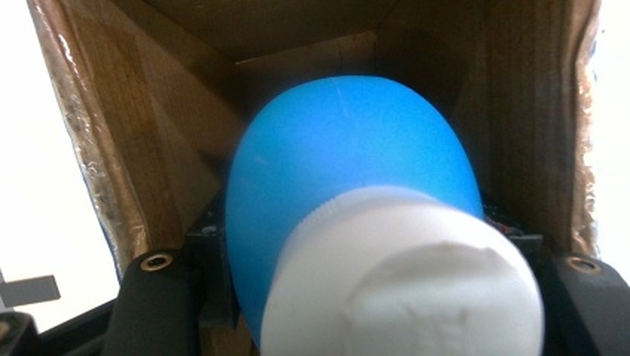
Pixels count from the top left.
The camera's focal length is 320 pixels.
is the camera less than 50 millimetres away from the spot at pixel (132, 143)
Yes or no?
No.
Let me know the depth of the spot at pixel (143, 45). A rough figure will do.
90 millimetres.
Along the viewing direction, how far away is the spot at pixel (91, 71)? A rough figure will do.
67 millimetres.
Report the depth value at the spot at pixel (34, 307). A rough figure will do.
257 millimetres.
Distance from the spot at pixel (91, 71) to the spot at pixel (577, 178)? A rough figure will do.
103 millimetres.
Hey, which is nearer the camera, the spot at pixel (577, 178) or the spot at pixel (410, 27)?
The spot at pixel (577, 178).
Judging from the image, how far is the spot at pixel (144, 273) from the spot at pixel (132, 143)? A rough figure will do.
32 millimetres.
